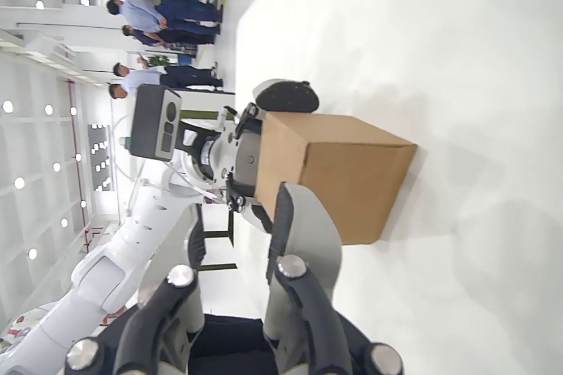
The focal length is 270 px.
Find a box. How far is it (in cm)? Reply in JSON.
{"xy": [353, 164], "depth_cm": 17.4}
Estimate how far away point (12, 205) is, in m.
4.854
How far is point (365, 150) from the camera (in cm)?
17.0
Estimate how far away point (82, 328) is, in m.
0.442
